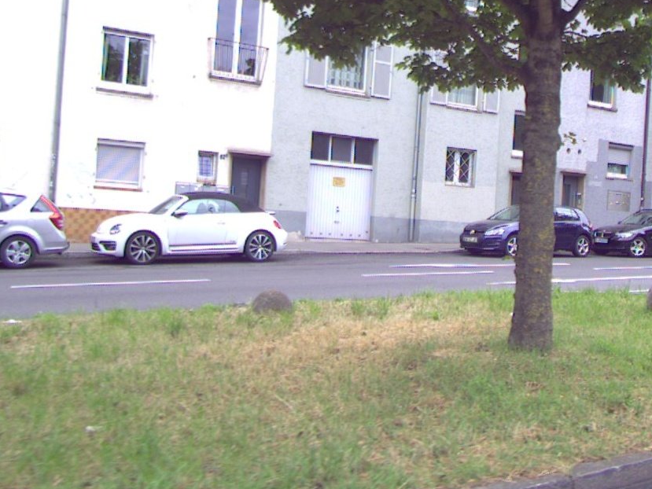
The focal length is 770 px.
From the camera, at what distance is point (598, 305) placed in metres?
9.30

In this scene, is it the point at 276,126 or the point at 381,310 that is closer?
the point at 381,310

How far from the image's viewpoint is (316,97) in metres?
22.3

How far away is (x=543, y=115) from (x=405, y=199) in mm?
17535

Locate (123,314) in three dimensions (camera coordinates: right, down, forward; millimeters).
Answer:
(-2066, 683, 8160)

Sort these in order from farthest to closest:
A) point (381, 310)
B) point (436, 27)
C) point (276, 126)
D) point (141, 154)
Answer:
point (276, 126)
point (141, 154)
point (381, 310)
point (436, 27)

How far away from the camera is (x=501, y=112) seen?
82.9 ft

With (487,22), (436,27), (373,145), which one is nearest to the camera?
(487,22)

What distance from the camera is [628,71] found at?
25.2 ft

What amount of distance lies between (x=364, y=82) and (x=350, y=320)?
626 inches

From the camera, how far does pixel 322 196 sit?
22897 millimetres

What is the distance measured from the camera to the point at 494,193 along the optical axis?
25.4m

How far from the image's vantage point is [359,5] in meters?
7.01

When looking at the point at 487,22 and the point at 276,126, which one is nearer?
the point at 487,22

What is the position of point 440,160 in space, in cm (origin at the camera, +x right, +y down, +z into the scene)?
(360, -250, 2385)

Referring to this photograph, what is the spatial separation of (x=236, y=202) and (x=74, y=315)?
9.14 meters

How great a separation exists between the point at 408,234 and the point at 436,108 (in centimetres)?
387

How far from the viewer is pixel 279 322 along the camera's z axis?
7.87 m

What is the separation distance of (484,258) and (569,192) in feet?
35.5

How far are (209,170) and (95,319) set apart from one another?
534 inches

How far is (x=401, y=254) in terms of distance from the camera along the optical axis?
1836 centimetres

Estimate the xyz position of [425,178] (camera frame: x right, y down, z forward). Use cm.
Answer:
(308, -198, 2365)

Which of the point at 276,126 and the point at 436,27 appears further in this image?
the point at 276,126
